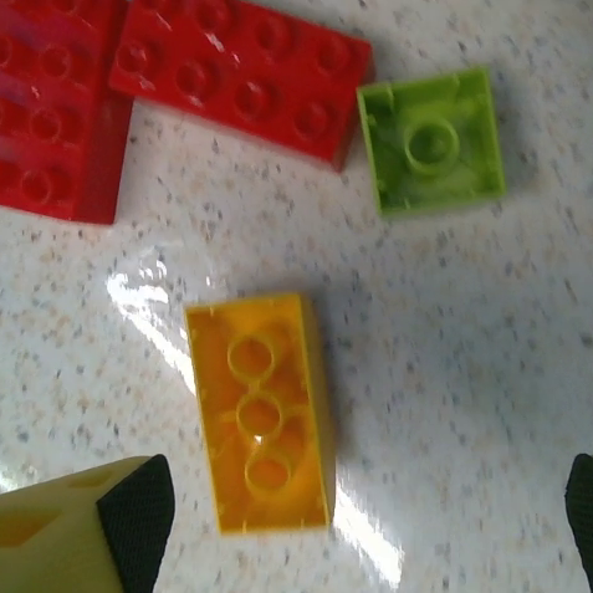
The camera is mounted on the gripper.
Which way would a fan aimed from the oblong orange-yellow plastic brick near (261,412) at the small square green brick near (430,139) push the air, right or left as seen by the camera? Right
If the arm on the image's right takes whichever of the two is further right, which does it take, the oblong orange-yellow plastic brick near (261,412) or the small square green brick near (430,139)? The small square green brick
